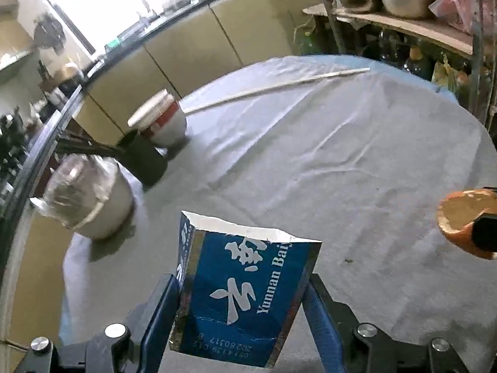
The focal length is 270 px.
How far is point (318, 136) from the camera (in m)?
0.410
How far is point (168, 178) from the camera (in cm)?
52.7
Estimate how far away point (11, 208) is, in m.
0.529
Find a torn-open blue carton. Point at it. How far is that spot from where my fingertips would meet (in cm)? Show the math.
Where the fingertips would meet: at (236, 280), depth ≈ 13.1 cm
Torn-open blue carton: at (242, 278), depth ≈ 11.3 cm
Forward = object depth − fingertip depth = 11.3 − 13.1 = -1.8 cm
Right of the fingertips ≈ 0.2 cm
Down from the fingertips ≈ -0.5 cm
Distance = √(forward² + right² + down²) = √((-1.8)² + 0.2² + (-0.5)²) = 1.9 cm
